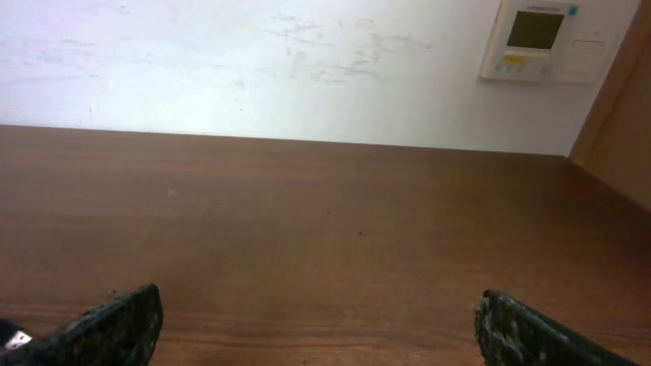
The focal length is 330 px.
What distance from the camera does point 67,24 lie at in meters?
0.504

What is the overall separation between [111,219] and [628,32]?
835 mm

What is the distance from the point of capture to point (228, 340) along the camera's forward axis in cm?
26.2

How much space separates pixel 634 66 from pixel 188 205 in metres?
0.742

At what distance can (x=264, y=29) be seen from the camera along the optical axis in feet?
1.724

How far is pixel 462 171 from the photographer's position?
0.565 metres

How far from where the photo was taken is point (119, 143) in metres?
0.547

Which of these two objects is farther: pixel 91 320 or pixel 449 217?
pixel 449 217

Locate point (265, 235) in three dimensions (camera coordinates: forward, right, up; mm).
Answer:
(375, -64, -60)

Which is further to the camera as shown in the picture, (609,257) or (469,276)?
(609,257)

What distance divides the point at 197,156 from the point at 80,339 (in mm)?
500

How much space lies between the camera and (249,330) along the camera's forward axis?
10.65 inches

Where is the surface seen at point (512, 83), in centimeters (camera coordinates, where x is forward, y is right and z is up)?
(59.3, 34.3, 17.8)

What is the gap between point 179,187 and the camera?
448mm

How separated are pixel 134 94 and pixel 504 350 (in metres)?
0.633

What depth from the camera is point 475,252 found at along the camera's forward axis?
0.380 m

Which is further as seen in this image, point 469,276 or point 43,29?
point 43,29

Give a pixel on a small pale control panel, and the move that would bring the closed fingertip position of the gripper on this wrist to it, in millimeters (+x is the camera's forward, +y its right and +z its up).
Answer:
(537,38), offset (452, 360, 276)

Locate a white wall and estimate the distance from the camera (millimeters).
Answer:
[254, 61], 548 millimeters
